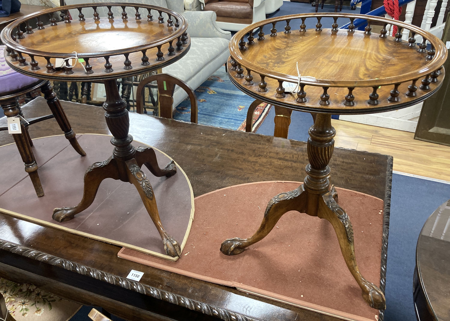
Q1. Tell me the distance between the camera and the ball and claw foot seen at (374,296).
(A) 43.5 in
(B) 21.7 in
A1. (A)

